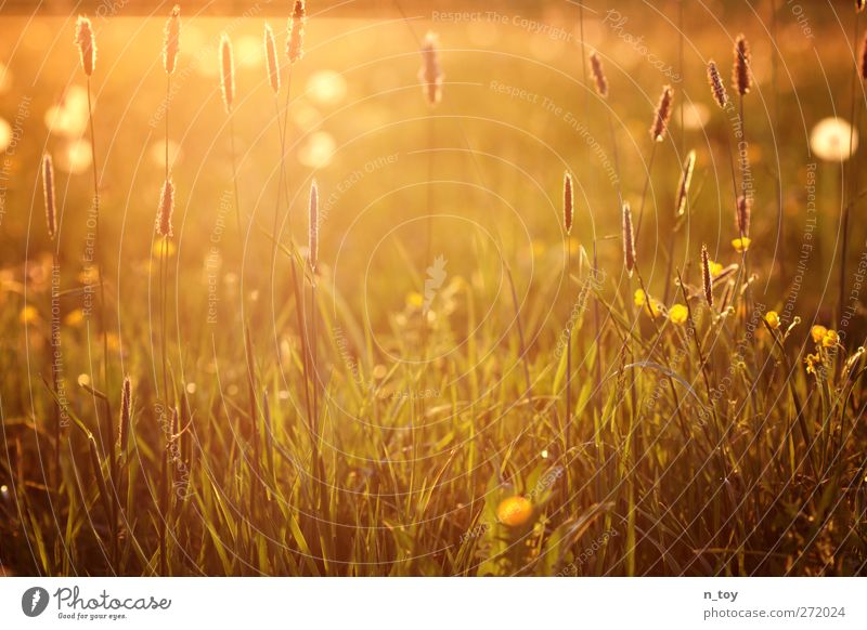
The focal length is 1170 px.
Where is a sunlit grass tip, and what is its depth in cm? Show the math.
Pixel: (49, 196)
Endpoints: (47, 155), (52, 239)
Size in the image = √((52 - 47)² + (239 - 155)²) = 84 px
Physical size ≈ 5.5 cm
Distance = focal length × physical size / size in the image = 1170 × 5.5 / 84 = 76.6 cm
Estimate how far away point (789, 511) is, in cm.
79.1
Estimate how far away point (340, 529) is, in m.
0.809
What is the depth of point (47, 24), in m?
0.927
